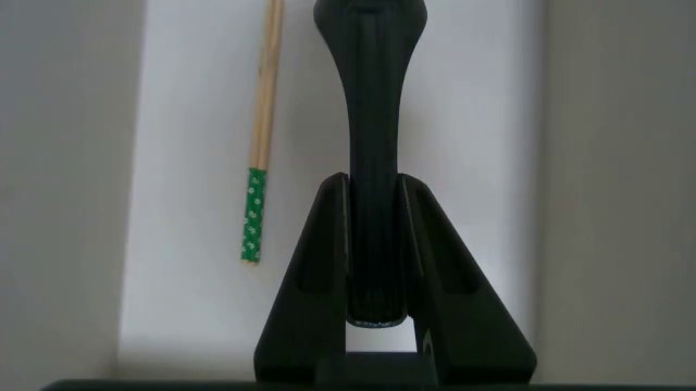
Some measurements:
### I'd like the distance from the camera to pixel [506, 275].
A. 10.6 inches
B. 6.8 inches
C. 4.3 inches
A.

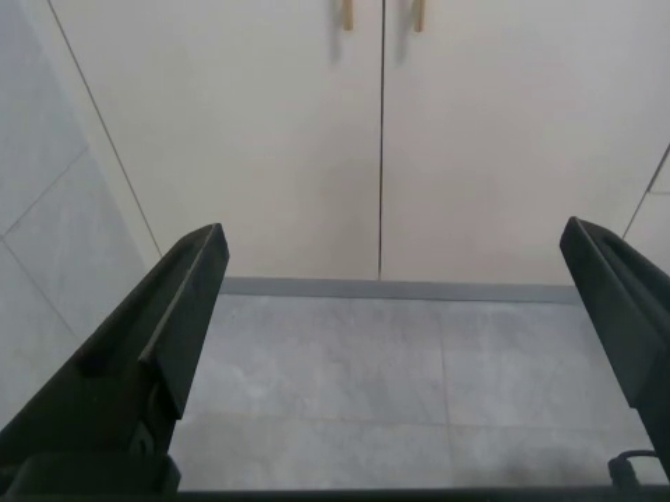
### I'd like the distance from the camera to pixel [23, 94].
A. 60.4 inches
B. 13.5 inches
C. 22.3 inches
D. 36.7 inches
C.

